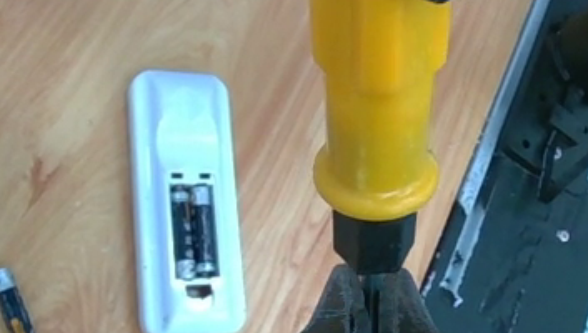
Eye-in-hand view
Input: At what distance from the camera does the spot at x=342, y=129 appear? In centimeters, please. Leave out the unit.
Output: 10.0
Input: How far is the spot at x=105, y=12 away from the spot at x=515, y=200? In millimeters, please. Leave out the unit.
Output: 265
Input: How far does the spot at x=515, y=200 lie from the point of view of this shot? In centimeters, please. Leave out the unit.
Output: 44.9
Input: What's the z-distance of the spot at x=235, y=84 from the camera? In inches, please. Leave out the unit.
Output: 15.7
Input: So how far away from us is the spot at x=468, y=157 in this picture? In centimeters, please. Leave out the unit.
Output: 44.9
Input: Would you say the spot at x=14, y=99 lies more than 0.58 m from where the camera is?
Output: no
